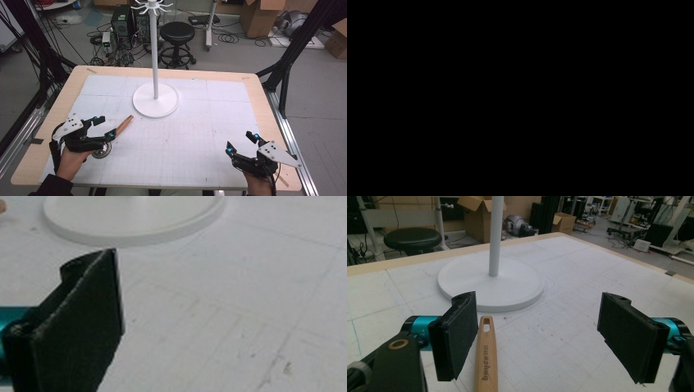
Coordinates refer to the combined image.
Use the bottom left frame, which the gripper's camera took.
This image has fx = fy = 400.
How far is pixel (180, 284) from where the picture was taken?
339 mm

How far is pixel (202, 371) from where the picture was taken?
263 mm

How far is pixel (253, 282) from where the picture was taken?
332 mm

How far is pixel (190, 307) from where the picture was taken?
314 mm

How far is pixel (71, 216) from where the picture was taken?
427 mm

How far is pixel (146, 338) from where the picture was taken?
291 mm

